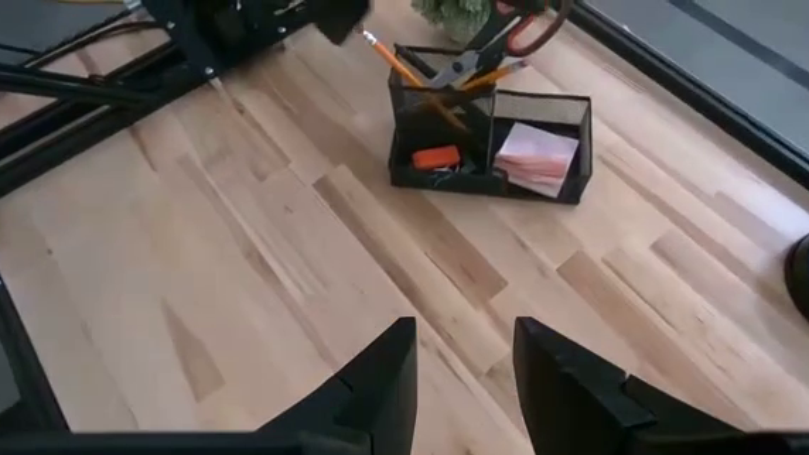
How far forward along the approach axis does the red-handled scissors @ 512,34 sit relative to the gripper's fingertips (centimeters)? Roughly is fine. 38 centimeters.
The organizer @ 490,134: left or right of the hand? Right.
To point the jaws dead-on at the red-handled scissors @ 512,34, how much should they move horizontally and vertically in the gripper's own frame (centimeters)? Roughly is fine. 7 centimeters to the right / 10 centimeters up.
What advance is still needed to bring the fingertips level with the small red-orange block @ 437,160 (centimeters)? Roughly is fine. 40 centimeters.
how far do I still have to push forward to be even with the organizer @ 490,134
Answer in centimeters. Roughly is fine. 40 centimeters.
